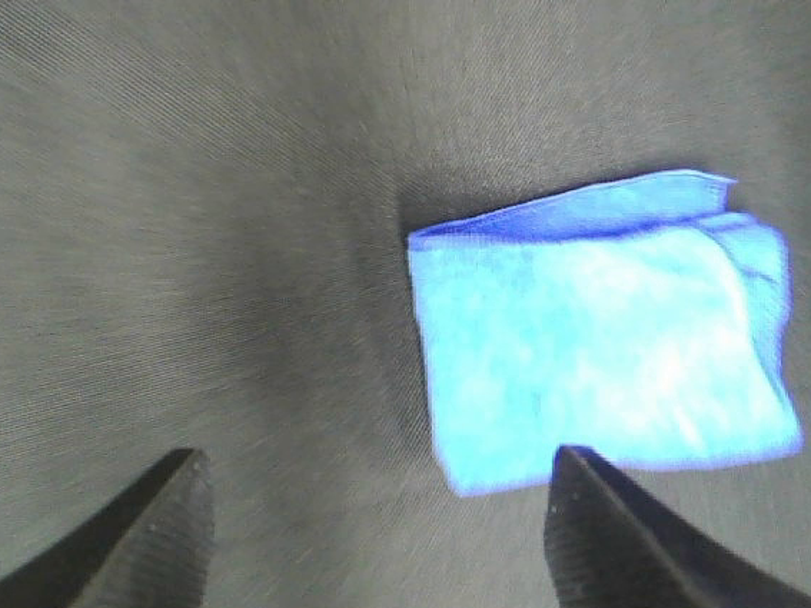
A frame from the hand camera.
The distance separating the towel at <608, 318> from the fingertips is 21.3 cm.
